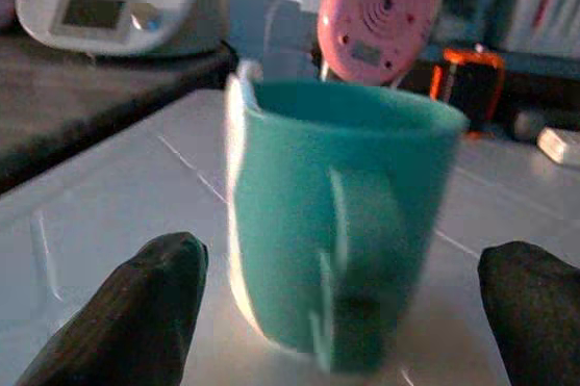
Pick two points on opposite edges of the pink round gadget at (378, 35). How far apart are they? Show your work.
Physical size ≈ 13.0 cm
Edge pixels: (318, 35), (428, 35)
Apparent size = 428 - 318 = 110 px
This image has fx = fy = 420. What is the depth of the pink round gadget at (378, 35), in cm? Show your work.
Distance = focal length * physical size / apparent size = 420 * 13.0 / 110 = 49.6 cm
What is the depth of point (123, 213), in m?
0.255
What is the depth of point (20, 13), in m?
0.632
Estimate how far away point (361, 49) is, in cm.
47.2
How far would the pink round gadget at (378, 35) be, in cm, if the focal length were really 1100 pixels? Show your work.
Distance = focal length * physical size / apparent size = 1100 * 13.0 / 110 = 130.0 cm
